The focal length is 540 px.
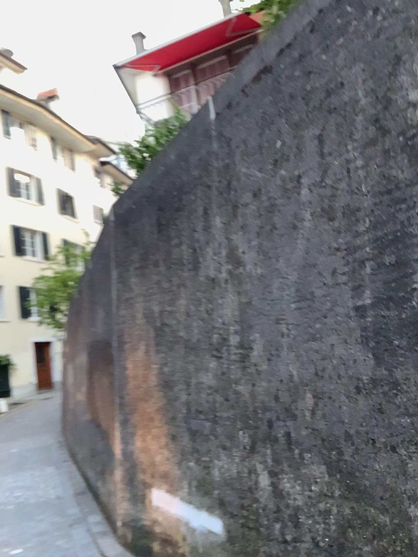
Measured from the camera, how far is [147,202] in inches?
155

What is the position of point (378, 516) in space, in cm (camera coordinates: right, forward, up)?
(60, 193, -85)

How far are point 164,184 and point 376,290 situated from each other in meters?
2.00

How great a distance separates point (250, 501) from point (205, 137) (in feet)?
6.64

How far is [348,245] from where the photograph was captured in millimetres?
2155

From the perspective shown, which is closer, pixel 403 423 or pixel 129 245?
pixel 403 423

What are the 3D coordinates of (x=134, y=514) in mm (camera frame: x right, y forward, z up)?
(-527, 3831, -1673)

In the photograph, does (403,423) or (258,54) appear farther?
(258,54)

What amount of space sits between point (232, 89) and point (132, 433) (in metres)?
2.48

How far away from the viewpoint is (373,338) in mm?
2026

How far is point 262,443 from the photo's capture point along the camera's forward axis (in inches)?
100

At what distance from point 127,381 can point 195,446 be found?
3.60ft

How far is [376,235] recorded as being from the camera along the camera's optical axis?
2.03 meters

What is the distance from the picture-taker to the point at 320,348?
2.25 m

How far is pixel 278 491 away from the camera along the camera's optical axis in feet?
7.95

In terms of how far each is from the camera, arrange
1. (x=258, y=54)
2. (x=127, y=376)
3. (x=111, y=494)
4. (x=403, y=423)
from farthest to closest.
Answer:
(x=111, y=494) → (x=127, y=376) → (x=258, y=54) → (x=403, y=423)

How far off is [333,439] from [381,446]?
0.24 m

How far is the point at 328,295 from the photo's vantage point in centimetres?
224

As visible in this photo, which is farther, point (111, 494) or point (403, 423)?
point (111, 494)

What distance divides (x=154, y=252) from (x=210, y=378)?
1097 mm

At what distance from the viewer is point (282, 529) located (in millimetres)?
2376

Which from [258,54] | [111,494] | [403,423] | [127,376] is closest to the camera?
[403,423]

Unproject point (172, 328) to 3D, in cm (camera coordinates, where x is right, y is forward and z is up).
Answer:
(-23, 343, -32)
